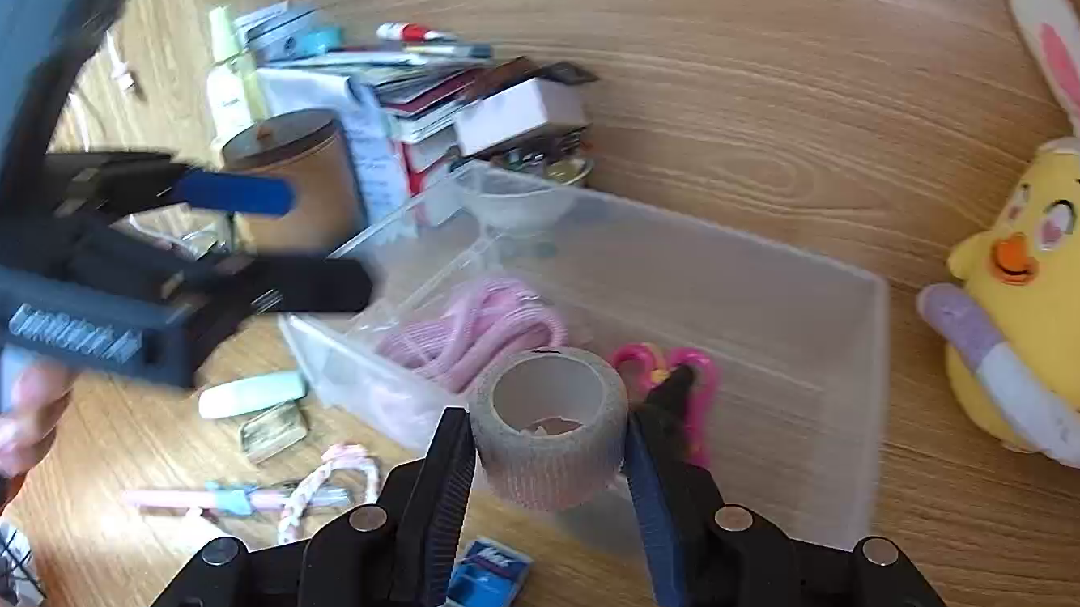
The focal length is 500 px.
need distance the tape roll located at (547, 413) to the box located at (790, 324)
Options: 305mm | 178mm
178mm
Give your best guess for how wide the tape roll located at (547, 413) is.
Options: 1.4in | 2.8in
1.4in
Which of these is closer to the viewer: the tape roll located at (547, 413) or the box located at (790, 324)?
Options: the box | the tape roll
the tape roll
